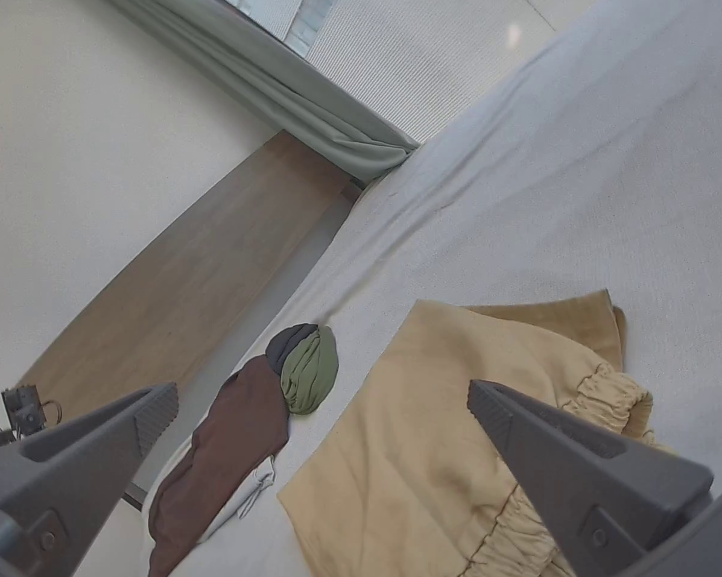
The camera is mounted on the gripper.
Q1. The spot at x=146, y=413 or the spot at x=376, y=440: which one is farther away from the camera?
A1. The spot at x=376, y=440.

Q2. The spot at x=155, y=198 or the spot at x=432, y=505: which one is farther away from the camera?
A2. The spot at x=155, y=198.

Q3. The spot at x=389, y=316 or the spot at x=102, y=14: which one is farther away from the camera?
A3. The spot at x=102, y=14.

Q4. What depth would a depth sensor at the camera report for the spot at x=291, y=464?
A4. Roughly 0.369 m.

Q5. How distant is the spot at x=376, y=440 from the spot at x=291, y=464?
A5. Roughly 0.221 m.

